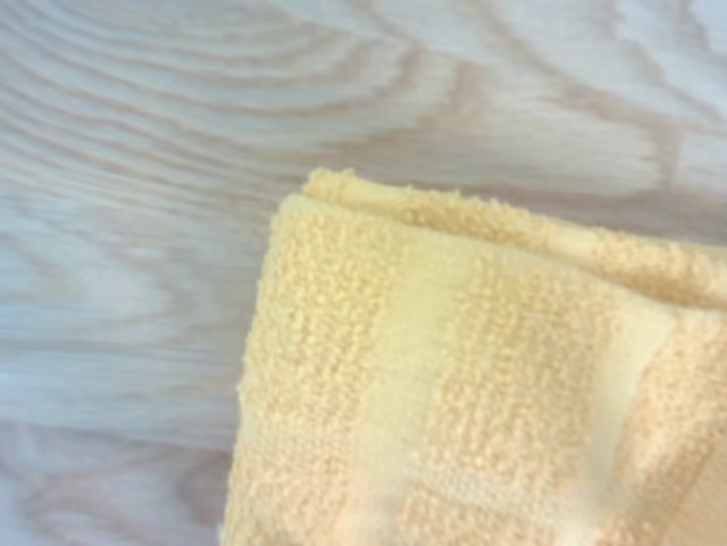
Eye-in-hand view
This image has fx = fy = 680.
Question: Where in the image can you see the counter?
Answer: (172, 172)

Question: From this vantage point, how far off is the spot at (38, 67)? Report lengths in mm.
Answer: approximately 157 millimetres

